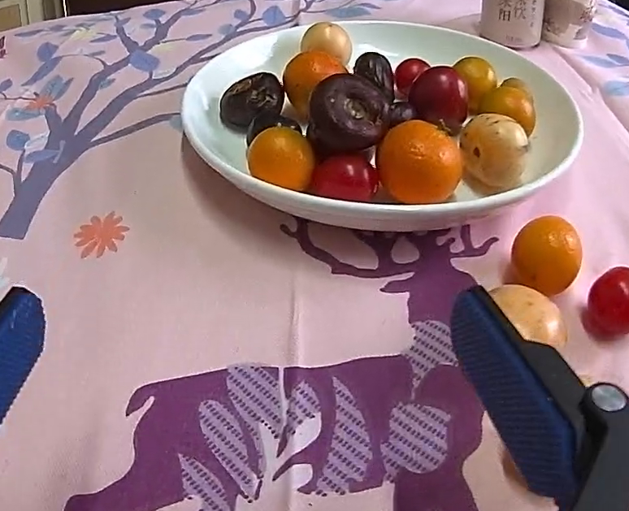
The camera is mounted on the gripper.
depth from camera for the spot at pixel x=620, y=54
40.9 centimetres
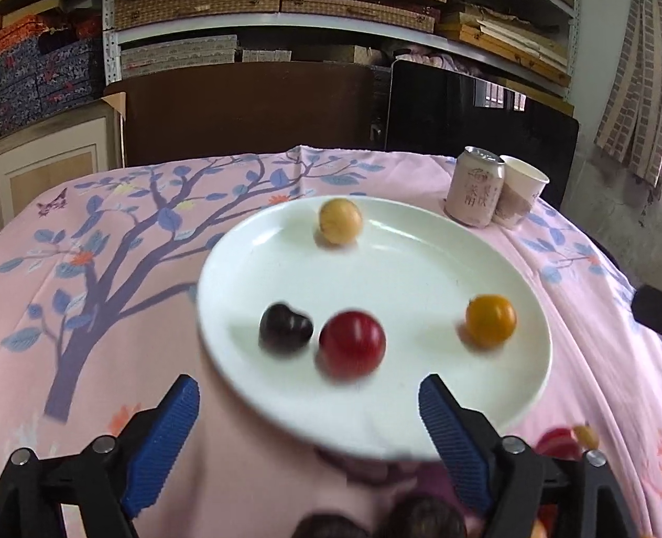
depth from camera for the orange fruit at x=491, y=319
19.9 centimetres
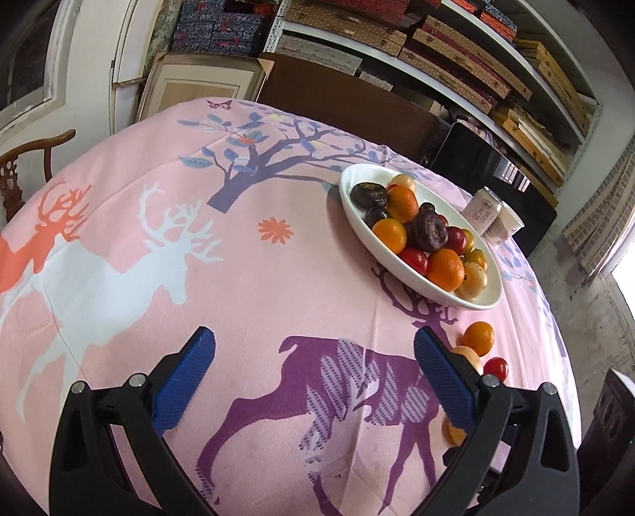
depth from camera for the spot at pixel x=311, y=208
26.0 centimetres
